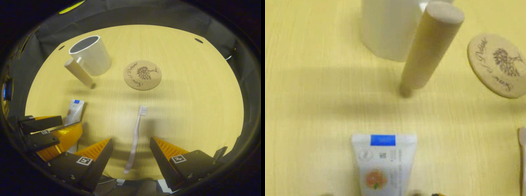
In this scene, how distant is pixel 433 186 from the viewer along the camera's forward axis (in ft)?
0.55

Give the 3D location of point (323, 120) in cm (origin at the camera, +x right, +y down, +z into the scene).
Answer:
(-6.1, 2.1, 17.3)

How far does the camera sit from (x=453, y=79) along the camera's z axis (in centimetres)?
21.9

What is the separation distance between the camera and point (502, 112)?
21.4 centimetres

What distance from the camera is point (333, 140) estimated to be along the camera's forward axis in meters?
0.17

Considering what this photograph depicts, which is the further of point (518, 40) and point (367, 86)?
point (518, 40)

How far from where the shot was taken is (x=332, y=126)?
0.566 ft

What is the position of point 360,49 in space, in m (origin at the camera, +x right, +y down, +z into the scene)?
(-0.035, -0.057, 0.215)

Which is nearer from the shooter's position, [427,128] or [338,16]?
[427,128]

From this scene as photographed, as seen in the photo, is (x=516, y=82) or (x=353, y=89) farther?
(x=516, y=82)

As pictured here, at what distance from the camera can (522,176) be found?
0.610 feet

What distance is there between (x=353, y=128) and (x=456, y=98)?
0.11 metres

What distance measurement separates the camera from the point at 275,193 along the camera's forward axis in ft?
0.45

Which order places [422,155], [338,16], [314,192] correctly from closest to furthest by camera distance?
[314,192] → [422,155] → [338,16]

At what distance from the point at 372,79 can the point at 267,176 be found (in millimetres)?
138

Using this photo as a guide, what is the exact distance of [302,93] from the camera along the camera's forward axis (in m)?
0.18

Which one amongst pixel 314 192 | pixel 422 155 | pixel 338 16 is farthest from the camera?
pixel 338 16

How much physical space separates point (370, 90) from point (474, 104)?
0.11 metres

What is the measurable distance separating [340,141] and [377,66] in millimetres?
91

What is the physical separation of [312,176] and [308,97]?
0.257 ft

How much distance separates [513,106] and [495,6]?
20.7 centimetres

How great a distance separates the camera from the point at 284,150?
0.507 ft

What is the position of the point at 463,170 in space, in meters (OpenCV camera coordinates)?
(0.063, 0.073, 0.178)
